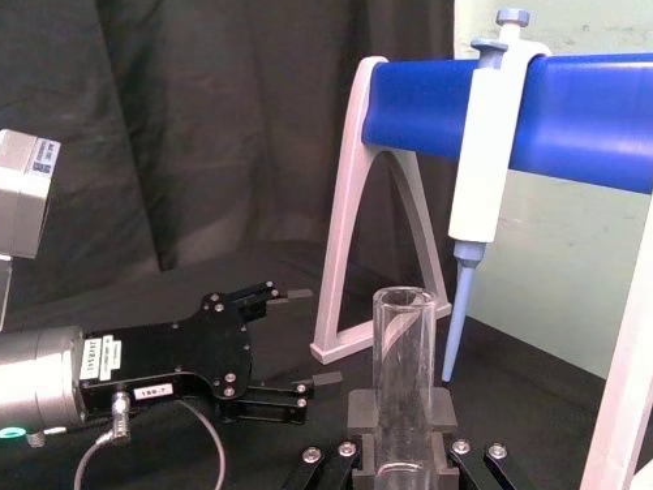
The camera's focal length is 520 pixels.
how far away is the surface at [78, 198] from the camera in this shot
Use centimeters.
Estimated at 66.1 centimeters.

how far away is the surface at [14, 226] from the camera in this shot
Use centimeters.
Estimated at 22.0 centimeters.

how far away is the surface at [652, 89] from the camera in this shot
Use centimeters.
Estimated at 24.1 centimeters.

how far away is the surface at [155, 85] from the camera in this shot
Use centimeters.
Estimated at 67.4 centimeters.

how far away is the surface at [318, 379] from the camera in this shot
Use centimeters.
Estimated at 32.2 centimeters.

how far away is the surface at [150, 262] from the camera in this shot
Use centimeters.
Estimated at 74.1 centimeters.

